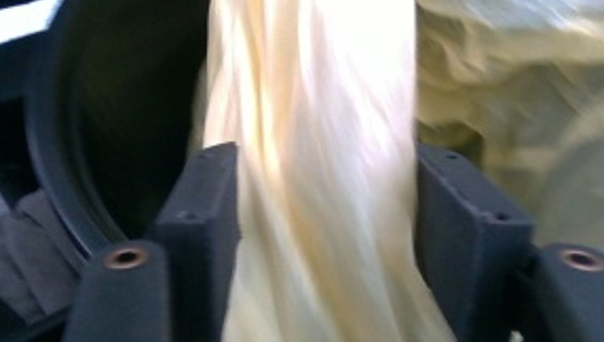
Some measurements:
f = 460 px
Could you work out the distance between the spot at column 77, row 275 and the spot at column 197, row 288?
A. 118.7 cm
B. 42.1 cm
C. 70.7 cm
D. 25.1 cm
B

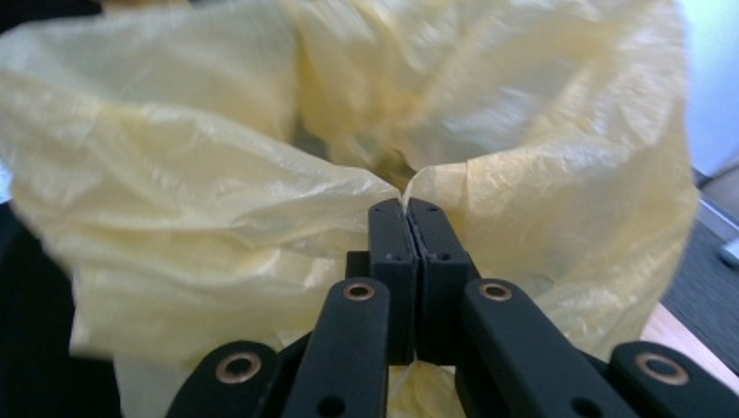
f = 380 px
Could you work out the distance between the spot at column 326, row 229 and the spot at column 738, row 263?
A. 40.1 cm
B. 81.9 cm
C. 167.2 cm
D. 19.7 cm
C

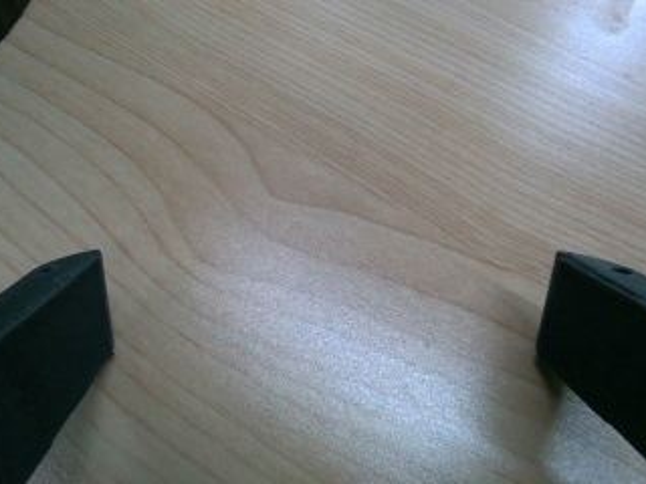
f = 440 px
Could you work out the distance between the spot at column 71, row 400 and the spot at column 83, row 23?
A. 19.6 cm
B. 12.6 cm
B

